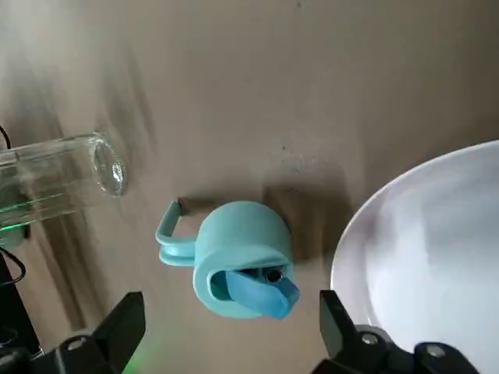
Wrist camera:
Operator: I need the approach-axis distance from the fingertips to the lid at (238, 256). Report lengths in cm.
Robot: The approach-axis offset between the TCP and the lid at (238, 256) is 1.1 cm.
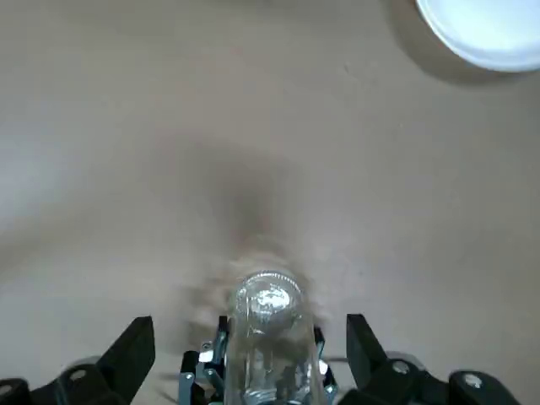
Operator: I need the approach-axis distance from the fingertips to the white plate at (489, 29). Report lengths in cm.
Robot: The approach-axis offset between the TCP and the white plate at (489, 29) is 13.1 cm.
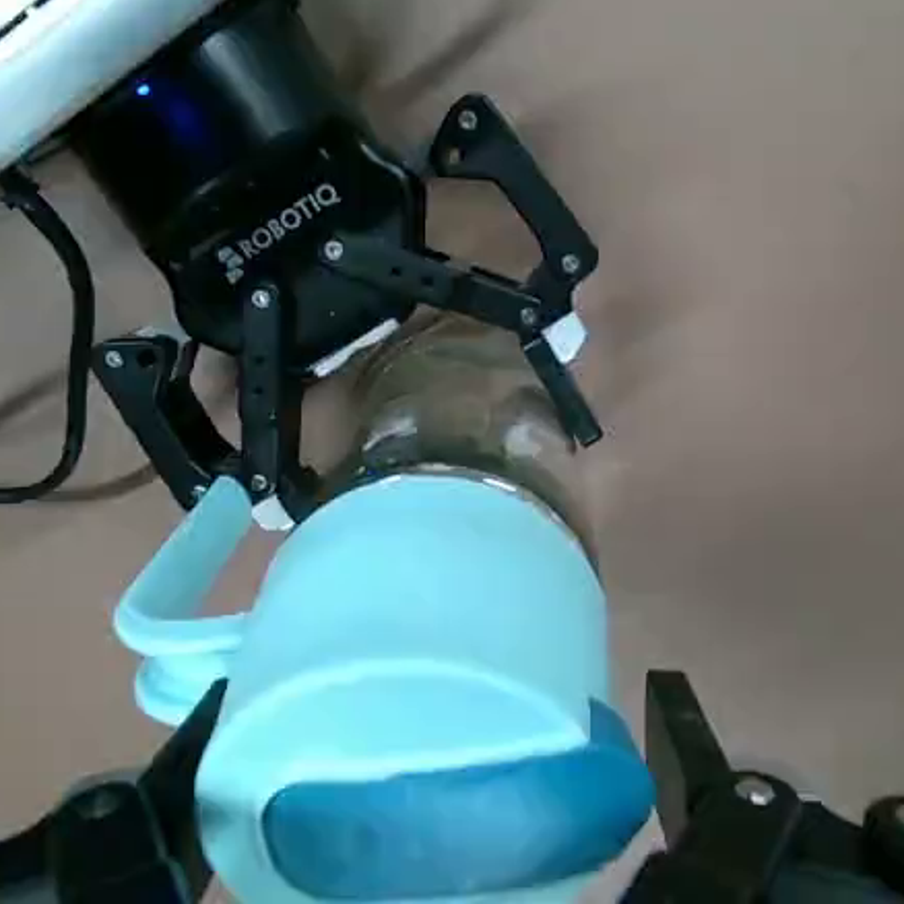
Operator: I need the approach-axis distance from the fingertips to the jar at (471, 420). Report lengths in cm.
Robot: The approach-axis offset between the TCP and the jar at (471, 420) is 4.6 cm.
